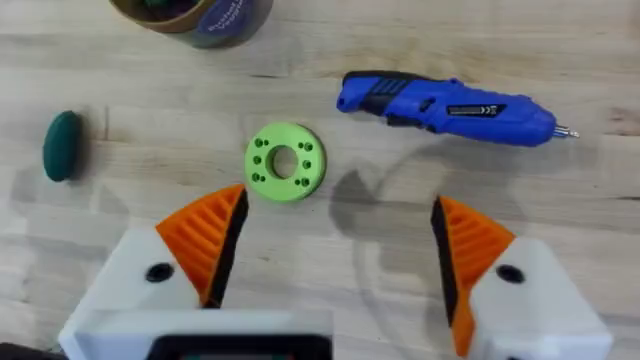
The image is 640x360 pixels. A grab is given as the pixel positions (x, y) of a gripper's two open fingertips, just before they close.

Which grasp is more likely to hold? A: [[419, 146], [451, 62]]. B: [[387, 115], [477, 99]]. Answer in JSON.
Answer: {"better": "A", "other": "too_narrow"}

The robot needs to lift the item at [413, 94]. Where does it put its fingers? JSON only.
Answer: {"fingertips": [[431, 144], [447, 68]]}

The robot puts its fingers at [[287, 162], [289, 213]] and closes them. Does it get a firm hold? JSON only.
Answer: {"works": true}

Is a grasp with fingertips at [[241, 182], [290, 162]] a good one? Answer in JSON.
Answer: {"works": true}

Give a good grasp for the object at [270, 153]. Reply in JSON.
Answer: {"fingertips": [[282, 210], [286, 165]]}

